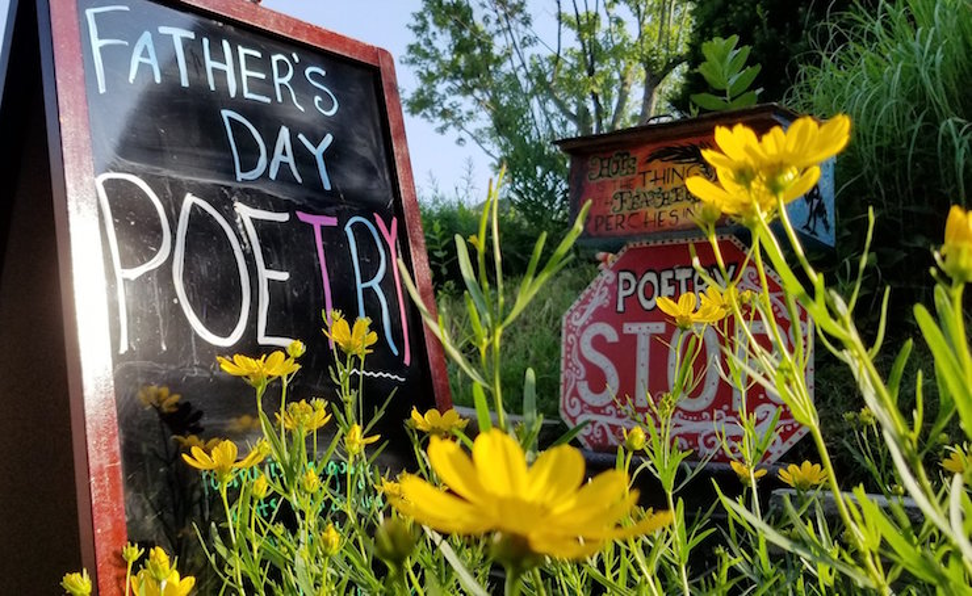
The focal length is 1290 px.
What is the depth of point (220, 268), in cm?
179.2
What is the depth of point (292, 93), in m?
1.993
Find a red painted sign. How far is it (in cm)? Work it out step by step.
Position in the image: (662, 172)
Edges: (570, 180), (830, 177)
Span in the image = √((830 − 570)² + (180 − 177)²) = 260 px
Actual span ≈ 46.9 cm
Distance from the camera = focal length × actual span ÷ span in the image = 1290 × 46.9 ÷ 260 = 232.7 cm
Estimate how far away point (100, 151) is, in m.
1.696
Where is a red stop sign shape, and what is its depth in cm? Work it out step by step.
Position in the image: (648, 362)
Edges: (564, 318), (811, 394)
Span in the image = √((811 − 564)² + (394 − 318)²) = 258 px
Actual span ≈ 47.1 cm
Distance from the camera = focal length × actual span ÷ span in the image = 1290 × 47.1 ÷ 258 = 235.5 cm
